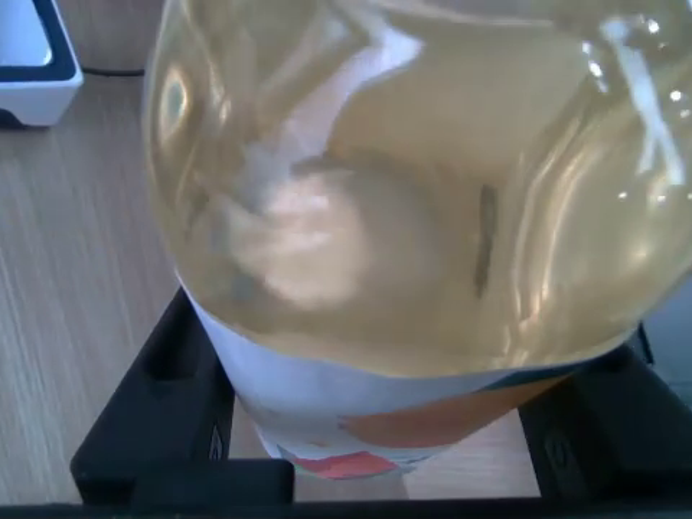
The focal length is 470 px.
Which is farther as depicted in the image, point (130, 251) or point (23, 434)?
point (130, 251)

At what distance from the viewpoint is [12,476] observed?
29.2 centimetres

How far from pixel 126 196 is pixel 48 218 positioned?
0.221 ft

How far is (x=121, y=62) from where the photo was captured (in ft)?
1.374

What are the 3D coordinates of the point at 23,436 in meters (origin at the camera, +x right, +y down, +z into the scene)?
(-0.216, 0.119, 0.301)

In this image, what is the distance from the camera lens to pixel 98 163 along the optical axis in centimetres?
37.8

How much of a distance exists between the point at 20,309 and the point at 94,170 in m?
0.125

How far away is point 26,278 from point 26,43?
158 millimetres

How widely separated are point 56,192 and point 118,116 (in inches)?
3.78

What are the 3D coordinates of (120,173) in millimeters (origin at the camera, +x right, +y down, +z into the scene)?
(-194, -74, 392)

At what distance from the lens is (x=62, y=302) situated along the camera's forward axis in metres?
0.336

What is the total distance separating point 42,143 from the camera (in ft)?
1.136

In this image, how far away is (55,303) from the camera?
13.06 inches

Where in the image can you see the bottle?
[440, 188]

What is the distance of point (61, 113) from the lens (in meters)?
0.334

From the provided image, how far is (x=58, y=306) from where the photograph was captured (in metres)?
0.333

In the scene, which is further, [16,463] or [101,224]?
[101,224]
